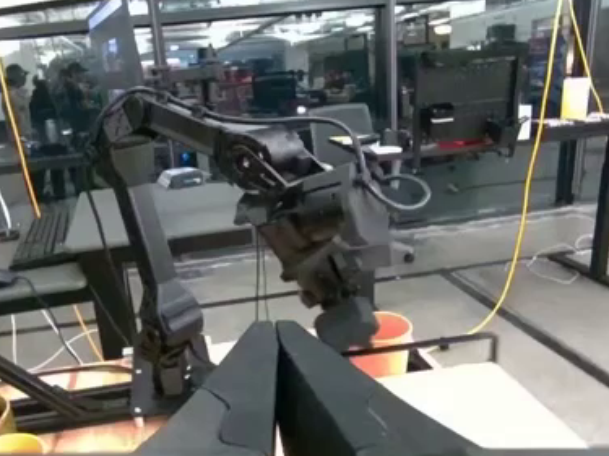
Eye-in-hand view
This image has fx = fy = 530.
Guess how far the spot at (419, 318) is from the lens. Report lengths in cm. It's 287.0 cm away.
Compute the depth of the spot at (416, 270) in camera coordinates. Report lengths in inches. It's roughly 139.0 in from the lens.
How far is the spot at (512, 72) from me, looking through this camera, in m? About 2.466 m.
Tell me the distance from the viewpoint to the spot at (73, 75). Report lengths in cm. It's about 330.7 cm away.
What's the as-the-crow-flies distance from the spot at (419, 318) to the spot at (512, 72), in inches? roughly 49.6 in
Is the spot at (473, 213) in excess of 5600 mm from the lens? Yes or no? no
